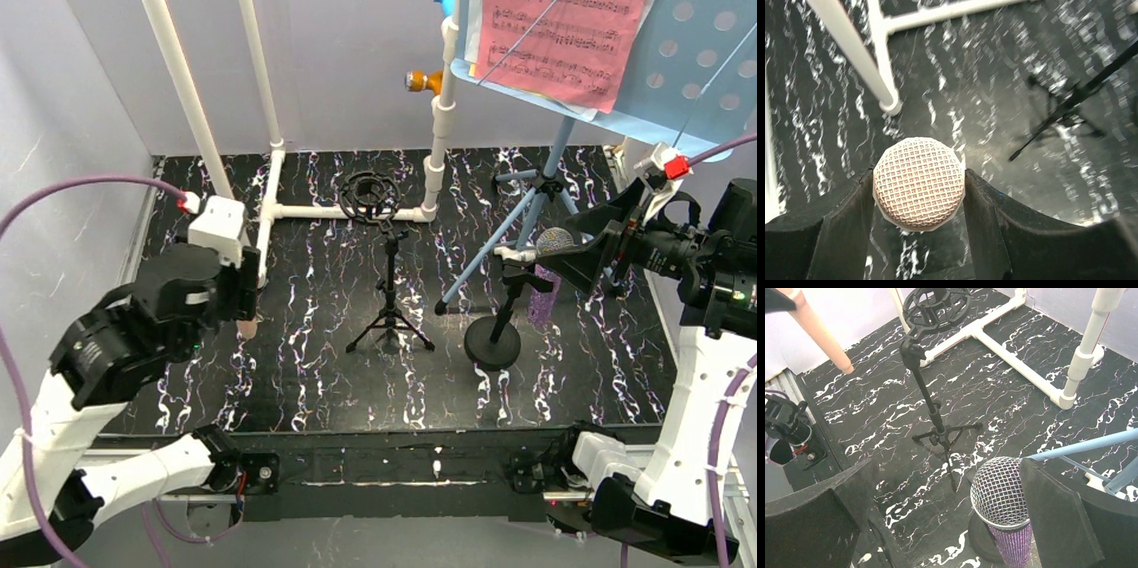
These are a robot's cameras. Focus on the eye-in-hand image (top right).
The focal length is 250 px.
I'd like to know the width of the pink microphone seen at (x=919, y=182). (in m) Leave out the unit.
0.045
